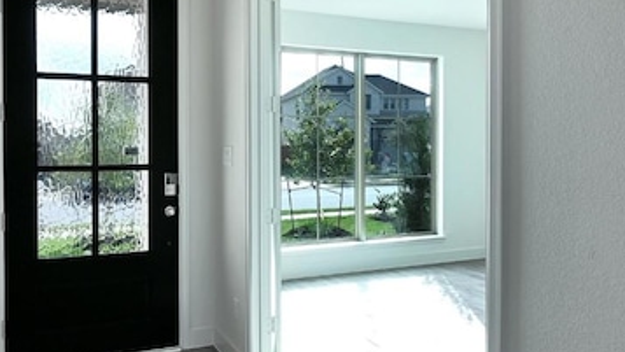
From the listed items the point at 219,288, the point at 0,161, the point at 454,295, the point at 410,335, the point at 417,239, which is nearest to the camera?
the point at 0,161

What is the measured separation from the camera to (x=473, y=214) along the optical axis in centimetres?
641

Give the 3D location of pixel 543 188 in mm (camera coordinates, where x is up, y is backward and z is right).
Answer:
(-25, -1227, 512)

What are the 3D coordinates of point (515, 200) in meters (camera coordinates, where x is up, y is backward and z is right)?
(-0.06, -1.29, 0.48)

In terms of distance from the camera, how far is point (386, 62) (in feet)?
19.2

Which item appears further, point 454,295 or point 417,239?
point 417,239

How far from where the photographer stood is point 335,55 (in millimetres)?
5552

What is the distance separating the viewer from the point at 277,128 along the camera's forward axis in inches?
105

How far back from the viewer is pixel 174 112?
9.77 feet

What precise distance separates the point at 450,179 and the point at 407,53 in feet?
5.18

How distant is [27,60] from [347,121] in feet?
11.9

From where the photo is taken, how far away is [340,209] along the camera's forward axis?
569 cm

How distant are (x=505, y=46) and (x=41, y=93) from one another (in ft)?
7.80

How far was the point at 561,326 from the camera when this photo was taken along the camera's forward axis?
121 cm

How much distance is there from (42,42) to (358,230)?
394 cm

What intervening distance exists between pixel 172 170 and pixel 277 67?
91cm

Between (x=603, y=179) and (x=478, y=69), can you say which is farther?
(x=478, y=69)

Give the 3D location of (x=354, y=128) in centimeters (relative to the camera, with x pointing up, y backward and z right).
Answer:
(53, -570, 44)

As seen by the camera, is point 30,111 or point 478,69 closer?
point 30,111

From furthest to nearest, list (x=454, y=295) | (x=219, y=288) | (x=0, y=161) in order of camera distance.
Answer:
(x=454, y=295), (x=219, y=288), (x=0, y=161)

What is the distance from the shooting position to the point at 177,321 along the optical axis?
306 centimetres

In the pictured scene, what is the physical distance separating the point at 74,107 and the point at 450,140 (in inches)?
180

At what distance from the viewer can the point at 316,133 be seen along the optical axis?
5482mm
